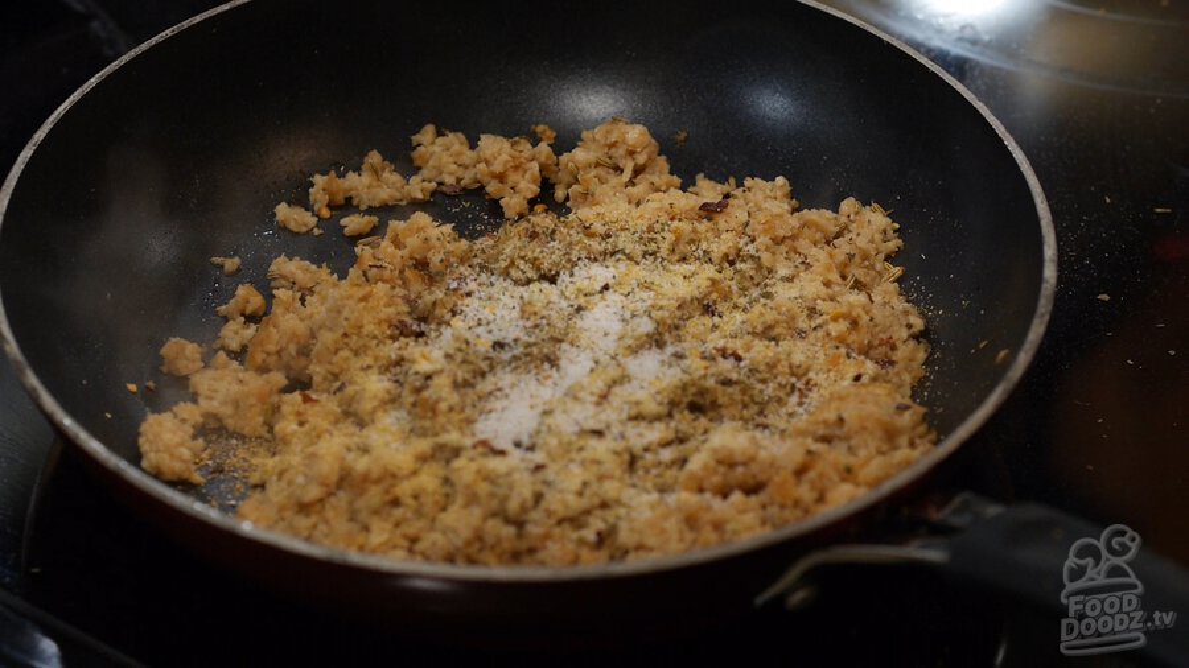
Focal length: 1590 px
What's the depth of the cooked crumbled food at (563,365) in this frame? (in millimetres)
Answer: 398 millimetres
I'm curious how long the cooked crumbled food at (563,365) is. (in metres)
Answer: 0.195 metres
